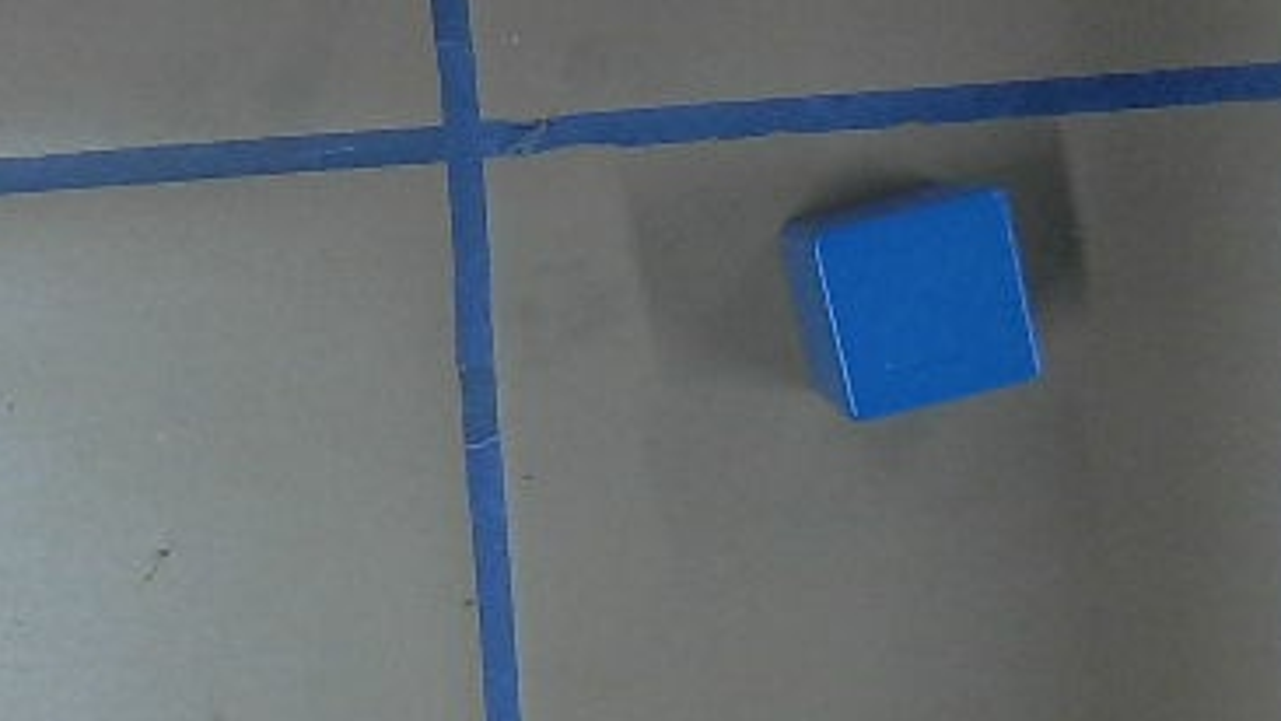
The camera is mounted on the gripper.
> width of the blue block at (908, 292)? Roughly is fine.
0.06 meters
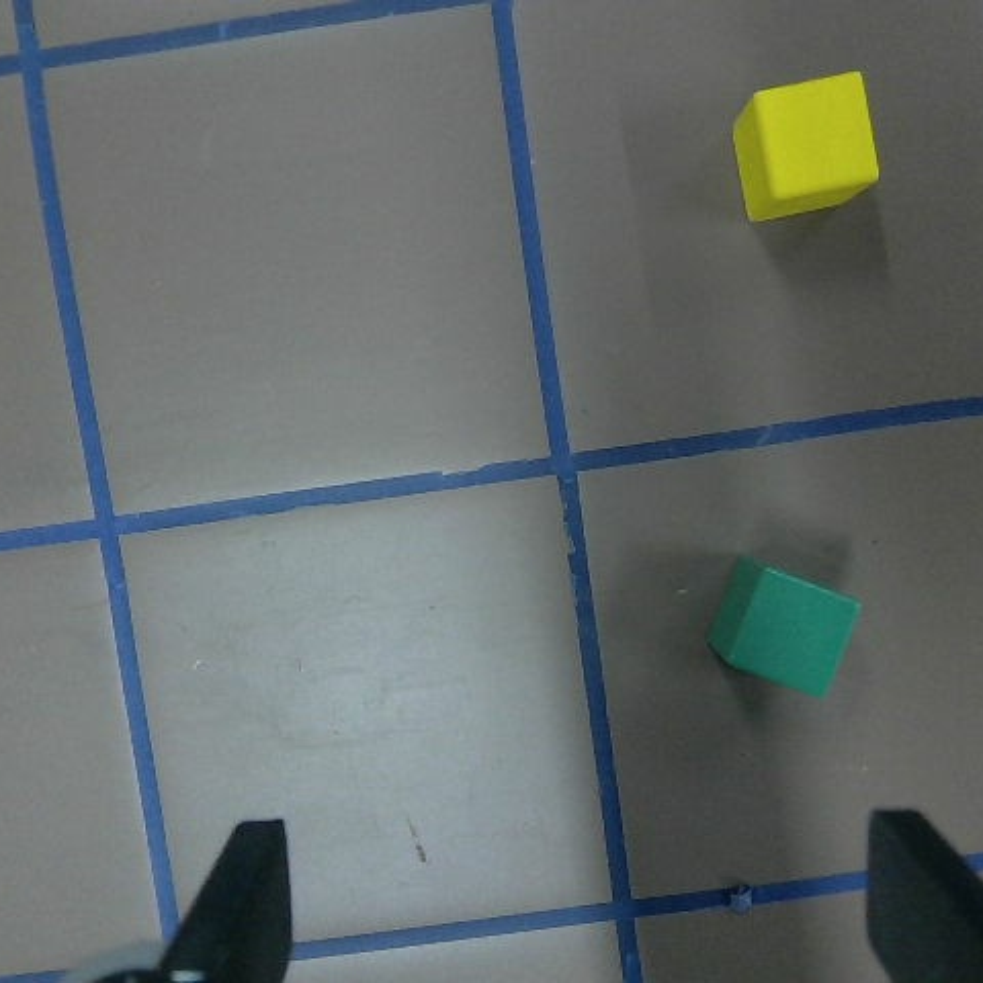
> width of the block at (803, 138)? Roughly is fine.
0.06 meters
